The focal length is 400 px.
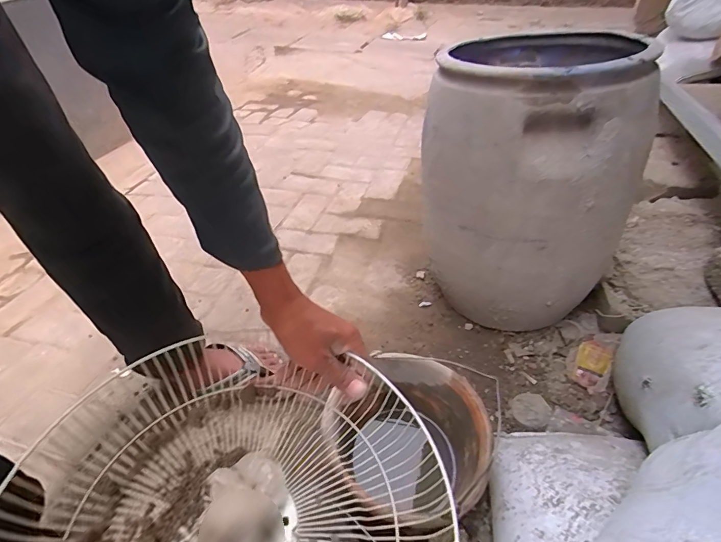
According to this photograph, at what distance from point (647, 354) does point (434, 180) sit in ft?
1.354

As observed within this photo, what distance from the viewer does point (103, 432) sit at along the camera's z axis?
0.778 metres

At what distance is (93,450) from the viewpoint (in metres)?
0.760

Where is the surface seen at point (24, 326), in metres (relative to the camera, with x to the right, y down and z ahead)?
(-0.789, 0.131, 0.944)

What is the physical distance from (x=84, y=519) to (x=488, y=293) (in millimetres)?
654

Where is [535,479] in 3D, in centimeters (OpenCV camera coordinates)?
(23.6, 28.1, 54.4)

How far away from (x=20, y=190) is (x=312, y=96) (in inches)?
73.22

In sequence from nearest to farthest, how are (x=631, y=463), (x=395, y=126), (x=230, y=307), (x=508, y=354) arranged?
(x=631, y=463) → (x=508, y=354) → (x=230, y=307) → (x=395, y=126)

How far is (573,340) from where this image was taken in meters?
0.791

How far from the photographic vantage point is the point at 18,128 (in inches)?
16.40

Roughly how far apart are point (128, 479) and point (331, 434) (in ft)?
0.615

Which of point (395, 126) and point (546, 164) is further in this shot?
point (395, 126)

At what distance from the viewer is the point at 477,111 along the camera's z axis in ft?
2.021

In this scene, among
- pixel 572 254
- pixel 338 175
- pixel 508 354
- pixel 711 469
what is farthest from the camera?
pixel 338 175

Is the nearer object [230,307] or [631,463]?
[631,463]

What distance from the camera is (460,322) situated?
877 mm

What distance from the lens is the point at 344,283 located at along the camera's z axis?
3.391ft

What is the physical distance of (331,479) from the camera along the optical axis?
0.388m

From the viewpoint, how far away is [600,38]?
0.700 meters

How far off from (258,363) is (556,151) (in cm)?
63.9

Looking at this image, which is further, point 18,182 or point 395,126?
point 395,126

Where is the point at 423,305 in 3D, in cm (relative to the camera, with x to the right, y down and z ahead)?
(14.6, 8.1, 94.1)

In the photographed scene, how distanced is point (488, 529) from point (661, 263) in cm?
61.2
